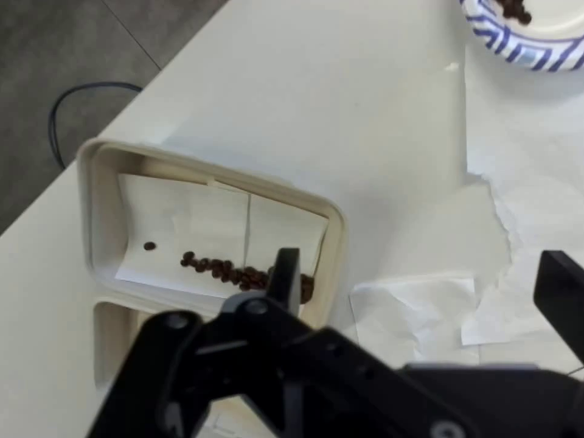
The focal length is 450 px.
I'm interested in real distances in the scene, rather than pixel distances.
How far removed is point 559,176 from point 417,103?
0.138 meters

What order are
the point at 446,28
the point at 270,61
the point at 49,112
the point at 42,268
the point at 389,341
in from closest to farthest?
the point at 446,28
the point at 270,61
the point at 389,341
the point at 42,268
the point at 49,112

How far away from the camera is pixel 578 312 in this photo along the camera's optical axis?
125 mm

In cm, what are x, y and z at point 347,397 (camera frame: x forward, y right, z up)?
(7.9, 1.0, -3.2)

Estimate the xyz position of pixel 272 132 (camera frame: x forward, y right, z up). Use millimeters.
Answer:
(408, -17, 79)

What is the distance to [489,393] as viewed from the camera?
3.35 inches

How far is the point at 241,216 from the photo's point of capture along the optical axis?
44.4 cm

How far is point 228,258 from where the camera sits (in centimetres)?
46.4

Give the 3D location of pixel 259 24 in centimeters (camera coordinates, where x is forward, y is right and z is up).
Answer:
(37.8, -2.7, 16.3)

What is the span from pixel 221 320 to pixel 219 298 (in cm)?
36.7

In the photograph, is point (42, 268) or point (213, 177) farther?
point (42, 268)

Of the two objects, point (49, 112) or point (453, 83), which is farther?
point (49, 112)

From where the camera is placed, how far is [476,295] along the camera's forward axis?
1.377ft

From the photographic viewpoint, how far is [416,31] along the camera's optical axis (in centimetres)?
35.2

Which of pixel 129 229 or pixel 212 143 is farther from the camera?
pixel 129 229

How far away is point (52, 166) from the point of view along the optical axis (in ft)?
4.724

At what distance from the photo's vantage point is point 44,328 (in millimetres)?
549

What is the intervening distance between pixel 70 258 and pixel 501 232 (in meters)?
0.445

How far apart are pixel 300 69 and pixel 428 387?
0.339 meters

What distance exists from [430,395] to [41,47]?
1.526 m

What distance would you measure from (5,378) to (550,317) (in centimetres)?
65.3

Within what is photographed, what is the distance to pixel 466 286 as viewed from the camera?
1.371ft

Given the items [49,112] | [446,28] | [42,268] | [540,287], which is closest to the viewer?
[540,287]
